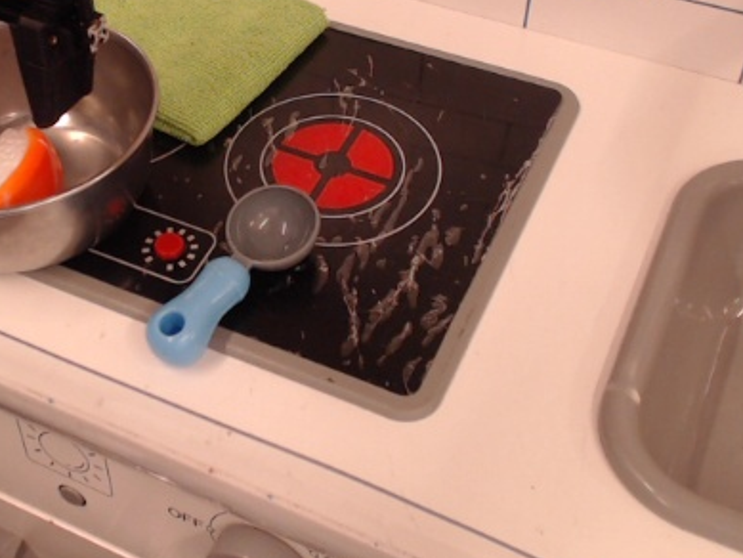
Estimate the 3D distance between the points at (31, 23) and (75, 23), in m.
0.014
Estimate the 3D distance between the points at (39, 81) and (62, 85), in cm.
1.7
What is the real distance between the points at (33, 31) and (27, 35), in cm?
0.4
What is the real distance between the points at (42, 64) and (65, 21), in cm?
1.7
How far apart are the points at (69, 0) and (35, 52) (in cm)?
2.1
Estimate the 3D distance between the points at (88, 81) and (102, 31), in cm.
3.6
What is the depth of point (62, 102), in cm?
41.7
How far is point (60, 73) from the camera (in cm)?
41.0
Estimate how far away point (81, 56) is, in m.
0.415
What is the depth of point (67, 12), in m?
0.386
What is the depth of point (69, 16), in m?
0.385
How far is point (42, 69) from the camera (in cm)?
39.1
